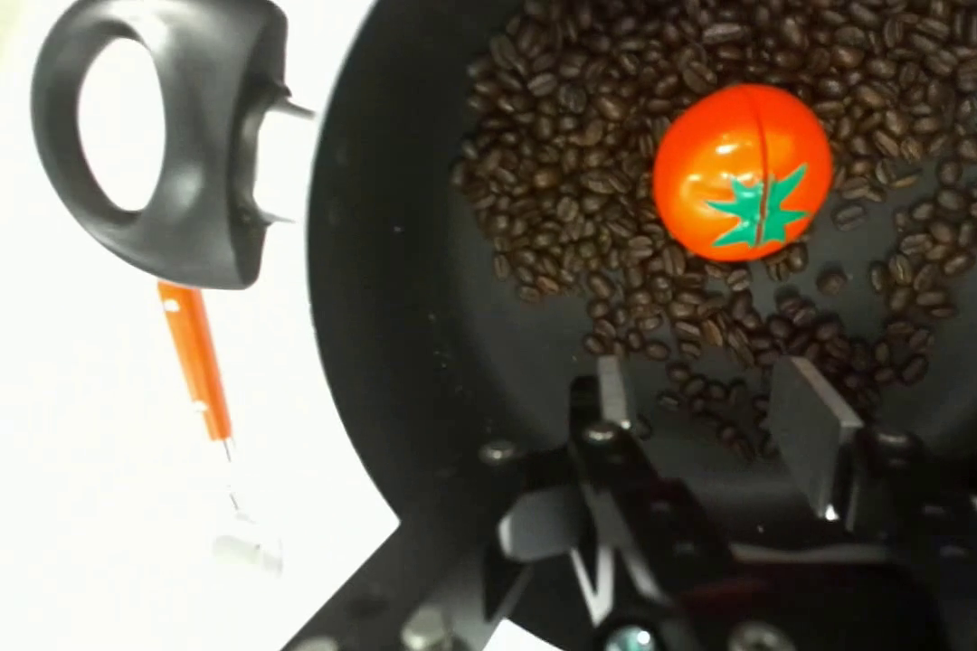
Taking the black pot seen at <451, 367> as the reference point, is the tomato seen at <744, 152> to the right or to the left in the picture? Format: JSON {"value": "right"}
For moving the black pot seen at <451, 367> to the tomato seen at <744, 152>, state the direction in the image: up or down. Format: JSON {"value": "up"}
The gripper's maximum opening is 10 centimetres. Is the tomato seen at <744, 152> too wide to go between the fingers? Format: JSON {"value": false}
